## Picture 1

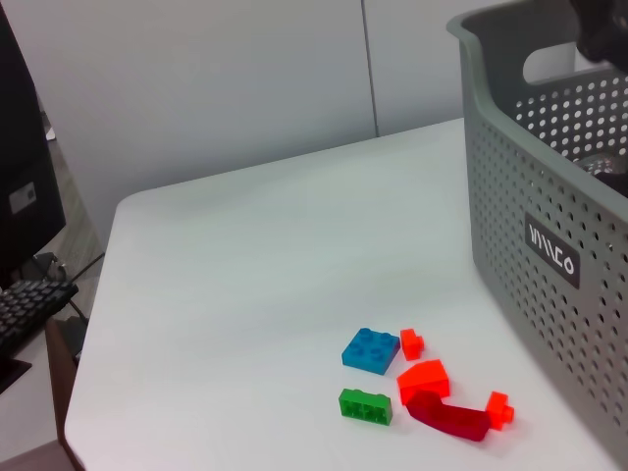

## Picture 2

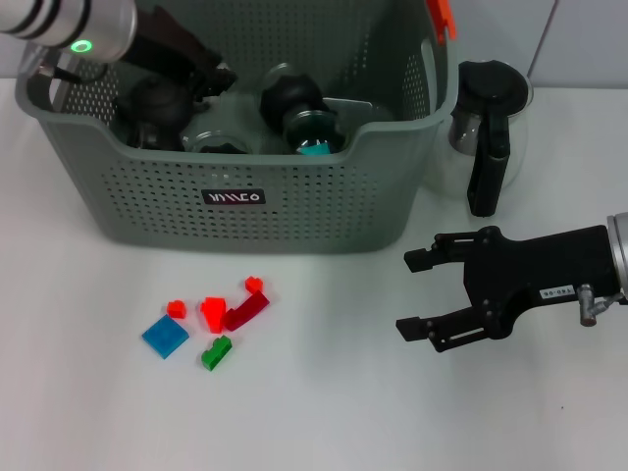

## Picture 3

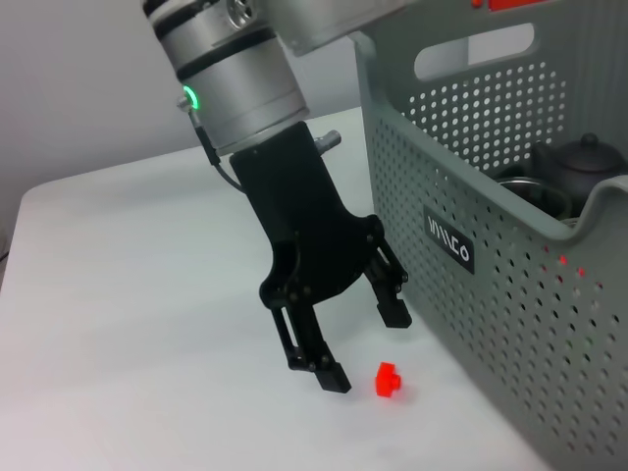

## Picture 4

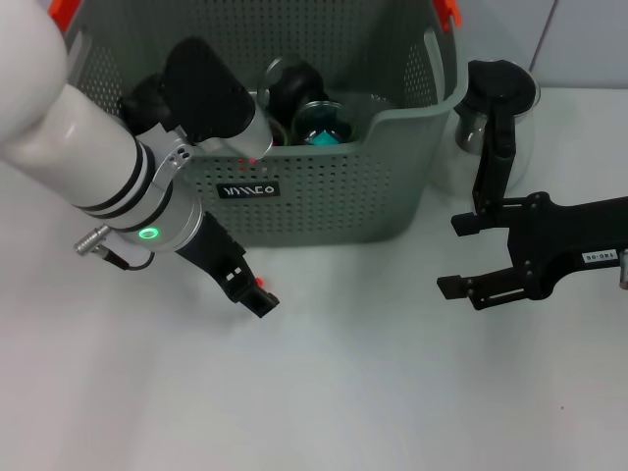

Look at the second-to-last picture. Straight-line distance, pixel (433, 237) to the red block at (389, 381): 0.098 m.
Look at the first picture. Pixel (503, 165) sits 0.361 m from the camera.
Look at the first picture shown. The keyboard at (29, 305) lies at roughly 0.894 m from the camera.
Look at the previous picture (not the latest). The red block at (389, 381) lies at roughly 0.382 m from the camera.
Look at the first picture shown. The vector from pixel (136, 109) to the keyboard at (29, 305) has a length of 0.369 m.
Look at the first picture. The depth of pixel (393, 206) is 0.603 m.
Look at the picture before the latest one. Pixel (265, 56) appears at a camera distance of 0.303 m.
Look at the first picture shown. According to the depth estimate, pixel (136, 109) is 0.732 m from the camera.
